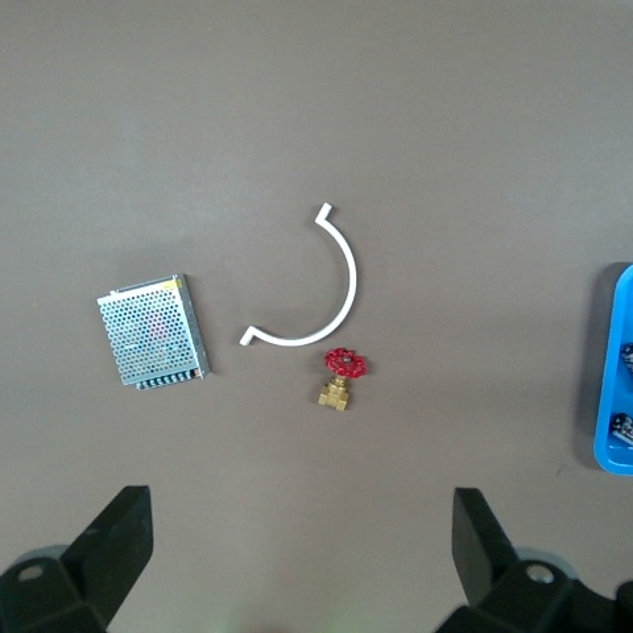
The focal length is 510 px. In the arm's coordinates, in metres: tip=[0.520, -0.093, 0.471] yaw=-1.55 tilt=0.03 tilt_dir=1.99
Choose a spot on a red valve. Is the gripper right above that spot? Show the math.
Red valve: pixel (346, 363)
Where the gripper would land: (336, 334)
Gap right in the image ≈ 0.011 m
Gap up in the image ≈ -0.031 m
Image right, in the arm's axes = (cos(yaw), sin(yaw)) = (cos(-1.55), sin(-1.55)) = (0.021, -1.000)
Image up, in the arm's axes = (-sin(yaw), cos(yaw)) = (1.000, 0.021)
Move = gap right × image right + gap up × image up = 0.011 × (0.021, -1.000) + (-0.031) × (1.000, 0.021) = (-0.031, -0.012) m
New position = tip + move = (0.520, -0.093) + (-0.031, -0.012) = (0.489, -0.105) m
Distance to move = √((-0.031)² + (-0.012)²) = 0.033 m
Lined up (within 0.02 m)? 0.033 ≥ 0.02, so no
